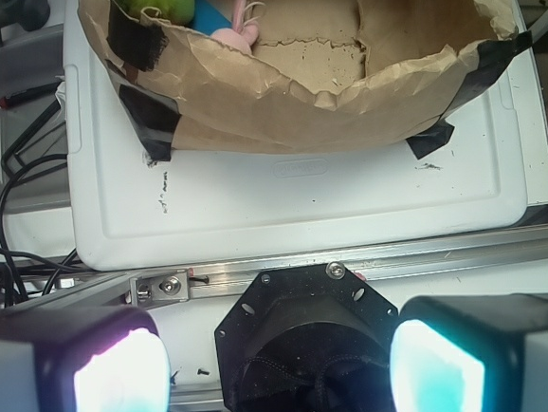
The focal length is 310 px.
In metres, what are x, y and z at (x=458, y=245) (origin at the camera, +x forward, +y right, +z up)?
(0.266, 0.160, -0.034)

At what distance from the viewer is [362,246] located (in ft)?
0.866

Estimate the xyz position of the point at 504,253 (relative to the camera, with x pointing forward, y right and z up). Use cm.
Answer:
(26.7, 20.5, -4.2)

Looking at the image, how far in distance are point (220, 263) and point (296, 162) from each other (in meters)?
0.108

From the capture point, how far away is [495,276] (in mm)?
270

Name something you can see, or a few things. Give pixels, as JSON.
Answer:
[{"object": "metal rail", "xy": [408, 259]}, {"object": "white worktop", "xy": [294, 202]}]

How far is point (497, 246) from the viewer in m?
0.267

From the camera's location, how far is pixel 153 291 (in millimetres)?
259

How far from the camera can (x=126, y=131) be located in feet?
0.899

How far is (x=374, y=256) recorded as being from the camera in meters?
0.264

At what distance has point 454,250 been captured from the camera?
266 mm

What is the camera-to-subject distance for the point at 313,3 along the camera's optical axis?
10.98 inches
